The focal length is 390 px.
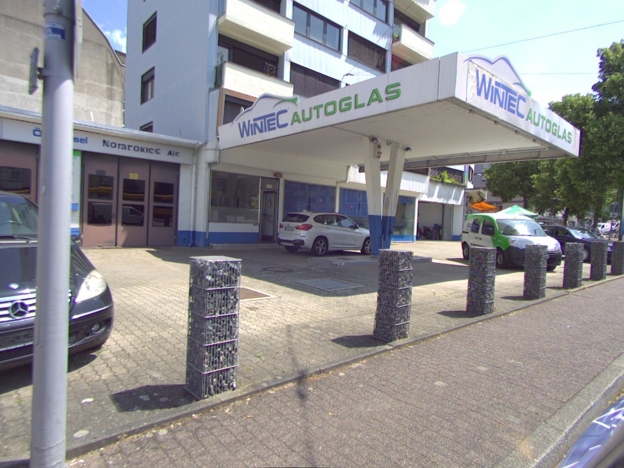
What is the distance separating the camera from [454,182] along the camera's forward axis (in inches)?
1086

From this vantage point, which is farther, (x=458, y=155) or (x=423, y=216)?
(x=423, y=216)

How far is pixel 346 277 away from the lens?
870 cm

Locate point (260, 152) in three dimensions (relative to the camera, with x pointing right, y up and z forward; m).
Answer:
(-2.14, 3.24, 15.80)

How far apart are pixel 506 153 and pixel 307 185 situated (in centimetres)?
847

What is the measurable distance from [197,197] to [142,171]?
2.31 meters

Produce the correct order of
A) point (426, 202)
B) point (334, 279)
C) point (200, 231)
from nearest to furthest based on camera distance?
point (334, 279)
point (200, 231)
point (426, 202)

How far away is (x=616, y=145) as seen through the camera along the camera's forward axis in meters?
24.4

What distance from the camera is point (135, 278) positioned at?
7638 millimetres

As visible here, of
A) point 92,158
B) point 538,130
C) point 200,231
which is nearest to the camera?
point 538,130

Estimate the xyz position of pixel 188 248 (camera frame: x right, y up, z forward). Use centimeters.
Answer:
(-473, -52, 1456)

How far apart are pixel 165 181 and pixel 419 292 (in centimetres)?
1088

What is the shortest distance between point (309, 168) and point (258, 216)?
3206mm

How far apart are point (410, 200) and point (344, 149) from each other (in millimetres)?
10626

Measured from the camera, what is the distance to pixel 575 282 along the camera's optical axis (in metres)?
9.30

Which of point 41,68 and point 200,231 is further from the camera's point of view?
point 200,231

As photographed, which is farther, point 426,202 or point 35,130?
point 426,202

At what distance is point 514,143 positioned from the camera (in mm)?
13142

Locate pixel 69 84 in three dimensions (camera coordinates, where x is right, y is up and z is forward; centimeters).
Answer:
(-124, 73, 191)

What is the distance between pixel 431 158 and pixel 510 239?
16.9ft

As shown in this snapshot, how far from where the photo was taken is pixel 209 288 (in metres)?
6.73

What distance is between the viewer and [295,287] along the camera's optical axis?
742cm

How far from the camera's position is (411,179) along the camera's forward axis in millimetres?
23120
